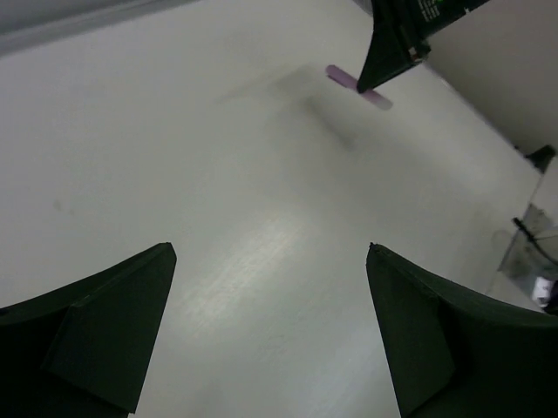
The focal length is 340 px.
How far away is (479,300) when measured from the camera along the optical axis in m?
0.083

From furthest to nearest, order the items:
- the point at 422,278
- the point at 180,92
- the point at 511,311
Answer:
the point at 180,92
the point at 422,278
the point at 511,311

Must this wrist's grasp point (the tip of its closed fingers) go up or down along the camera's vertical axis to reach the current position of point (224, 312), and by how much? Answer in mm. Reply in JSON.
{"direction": "down", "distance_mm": 99}

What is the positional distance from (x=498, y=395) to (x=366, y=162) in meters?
0.526

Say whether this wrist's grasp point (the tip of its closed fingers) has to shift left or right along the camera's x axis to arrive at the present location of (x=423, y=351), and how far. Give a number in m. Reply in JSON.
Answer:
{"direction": "right", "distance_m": 0.044}

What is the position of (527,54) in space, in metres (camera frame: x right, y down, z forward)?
(0.508, -0.321, 0.700)

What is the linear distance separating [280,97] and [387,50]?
0.608ft

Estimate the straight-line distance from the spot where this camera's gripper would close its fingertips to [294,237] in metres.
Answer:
0.312

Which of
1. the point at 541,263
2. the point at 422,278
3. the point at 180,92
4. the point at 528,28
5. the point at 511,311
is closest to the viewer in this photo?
the point at 511,311

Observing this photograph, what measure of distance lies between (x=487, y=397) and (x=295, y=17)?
2.425ft

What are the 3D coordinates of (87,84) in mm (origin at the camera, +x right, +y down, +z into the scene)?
(-263, -168, 457)

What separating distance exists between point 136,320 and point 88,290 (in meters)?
0.026

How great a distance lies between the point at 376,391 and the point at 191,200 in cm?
32.5

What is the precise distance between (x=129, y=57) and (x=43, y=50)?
0.107 metres

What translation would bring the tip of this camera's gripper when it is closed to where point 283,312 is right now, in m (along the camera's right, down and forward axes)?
(0.008, 0.106, 0.262)

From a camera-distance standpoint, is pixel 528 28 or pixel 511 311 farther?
pixel 528 28

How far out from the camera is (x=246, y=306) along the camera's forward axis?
0.399 m

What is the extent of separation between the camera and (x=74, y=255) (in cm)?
36.3

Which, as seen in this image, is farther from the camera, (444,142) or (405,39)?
(444,142)

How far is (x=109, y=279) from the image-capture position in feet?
0.333

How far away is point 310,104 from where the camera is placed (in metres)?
0.583

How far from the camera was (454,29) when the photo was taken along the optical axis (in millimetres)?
754

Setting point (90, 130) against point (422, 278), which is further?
point (90, 130)

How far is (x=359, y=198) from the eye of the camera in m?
0.527

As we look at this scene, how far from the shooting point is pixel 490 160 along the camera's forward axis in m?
0.685

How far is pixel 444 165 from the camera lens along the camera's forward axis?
0.628 meters

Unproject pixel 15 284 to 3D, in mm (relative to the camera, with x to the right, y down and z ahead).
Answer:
(-264, 74, 335)
